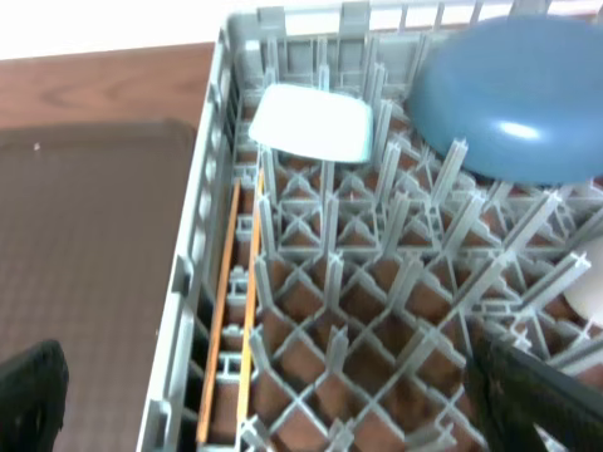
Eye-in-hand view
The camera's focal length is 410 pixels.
1. How far would I have to move to get from the chopsticks seen at <219, 314> to the surface at <10, 24> in a straight line, in metres?
0.528 m.
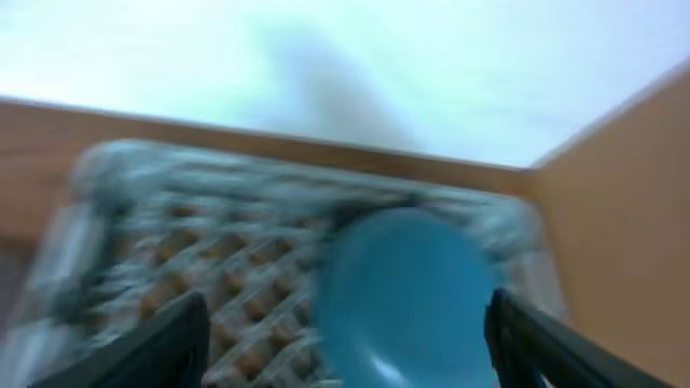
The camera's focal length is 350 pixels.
2. How far would I have to move to get from the surface at <457, 140> to the surface at <305, 183> in a straight line, in metres?
0.240 m.
